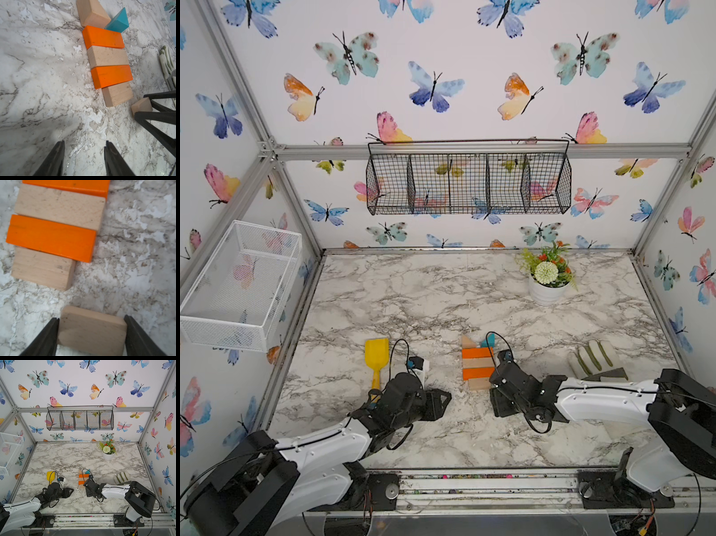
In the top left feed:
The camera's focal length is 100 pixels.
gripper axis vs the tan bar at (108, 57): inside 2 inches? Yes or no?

No.

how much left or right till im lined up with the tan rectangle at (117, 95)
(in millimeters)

Right: 54 millimeters.

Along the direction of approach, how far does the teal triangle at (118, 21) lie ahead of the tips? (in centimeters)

13.9 centimeters.

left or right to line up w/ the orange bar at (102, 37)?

Right.

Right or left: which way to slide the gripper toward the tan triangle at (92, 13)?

Right.

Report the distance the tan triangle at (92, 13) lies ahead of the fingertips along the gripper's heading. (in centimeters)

10.4 centimeters.

